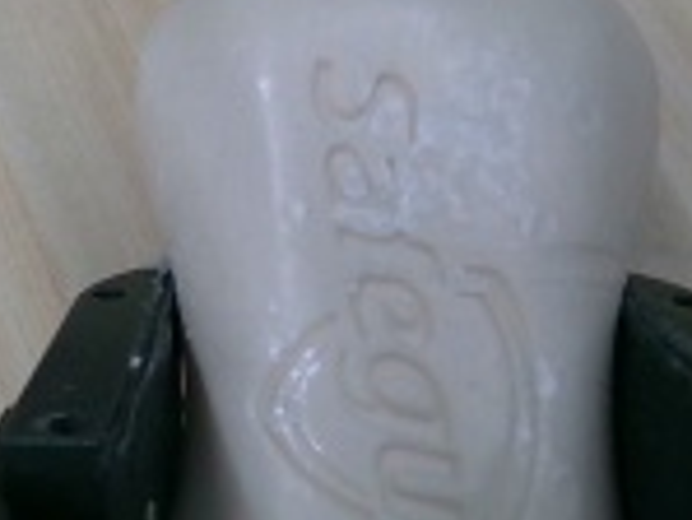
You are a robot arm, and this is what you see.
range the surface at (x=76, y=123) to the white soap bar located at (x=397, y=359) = 7.9 centimetres.
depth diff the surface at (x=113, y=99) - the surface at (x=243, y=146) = 5.9 centimetres.
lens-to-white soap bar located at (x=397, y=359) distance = 7.7 centimetres.
